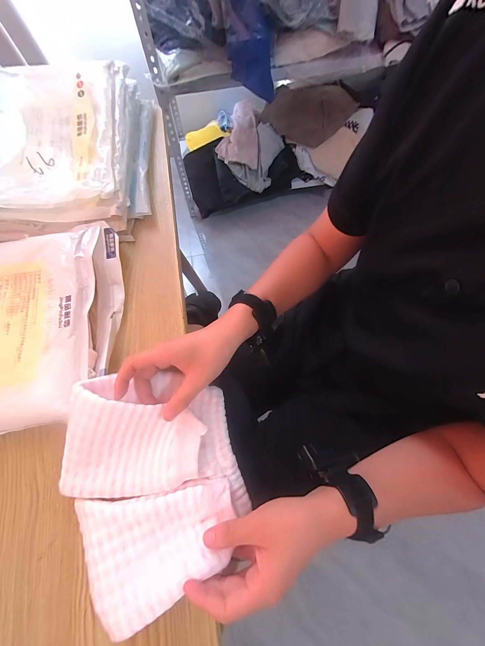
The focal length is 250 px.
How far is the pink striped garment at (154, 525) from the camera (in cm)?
27.7
